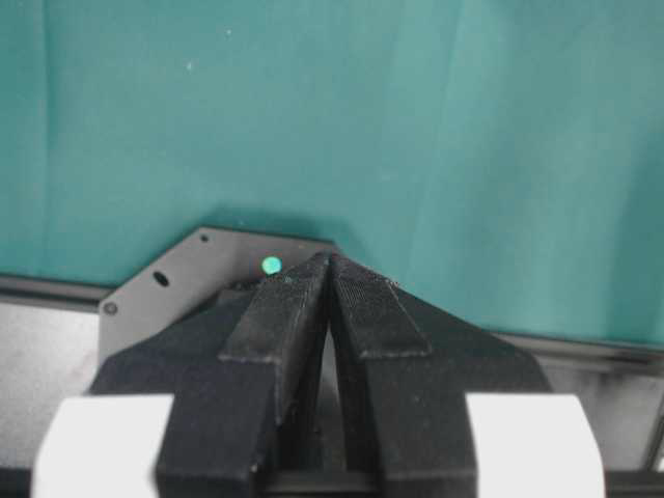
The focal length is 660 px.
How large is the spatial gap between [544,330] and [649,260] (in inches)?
3.32

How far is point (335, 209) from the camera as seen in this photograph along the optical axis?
42.5 centimetres

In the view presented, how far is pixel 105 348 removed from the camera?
0.429m

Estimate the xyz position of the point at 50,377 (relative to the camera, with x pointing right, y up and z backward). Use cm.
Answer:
(-18.7, -9.3, -45.8)

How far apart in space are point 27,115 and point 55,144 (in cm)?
2.3

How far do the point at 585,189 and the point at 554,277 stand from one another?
6.3 centimetres

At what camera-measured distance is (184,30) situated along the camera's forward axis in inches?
15.20

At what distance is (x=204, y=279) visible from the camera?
16.49 inches

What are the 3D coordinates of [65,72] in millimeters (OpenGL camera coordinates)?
(-151, 102, -391)

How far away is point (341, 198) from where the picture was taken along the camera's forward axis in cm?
42.3

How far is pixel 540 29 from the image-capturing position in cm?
39.5

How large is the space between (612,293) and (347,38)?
249mm

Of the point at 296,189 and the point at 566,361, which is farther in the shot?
the point at 566,361

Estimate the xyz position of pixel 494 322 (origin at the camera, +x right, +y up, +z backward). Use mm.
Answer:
(120, -54, -455)

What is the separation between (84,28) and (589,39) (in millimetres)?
301

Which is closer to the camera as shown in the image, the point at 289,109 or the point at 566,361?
the point at 289,109

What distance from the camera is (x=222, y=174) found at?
1.359 feet

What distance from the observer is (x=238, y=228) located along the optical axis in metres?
0.424

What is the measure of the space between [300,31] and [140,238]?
0.538 feet

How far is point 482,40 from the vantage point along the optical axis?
39.5 cm
